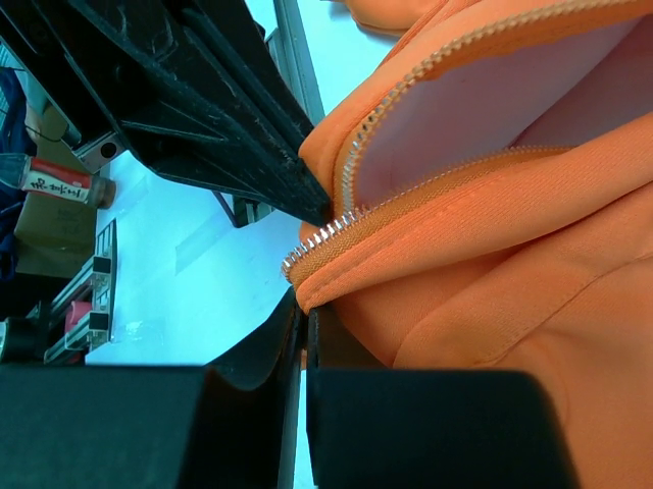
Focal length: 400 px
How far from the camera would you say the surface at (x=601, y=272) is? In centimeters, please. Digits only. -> 15.5
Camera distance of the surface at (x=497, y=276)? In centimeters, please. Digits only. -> 15.0
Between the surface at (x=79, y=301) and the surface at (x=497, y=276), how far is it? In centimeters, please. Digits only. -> 82.8
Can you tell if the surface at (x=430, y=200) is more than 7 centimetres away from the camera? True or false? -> true
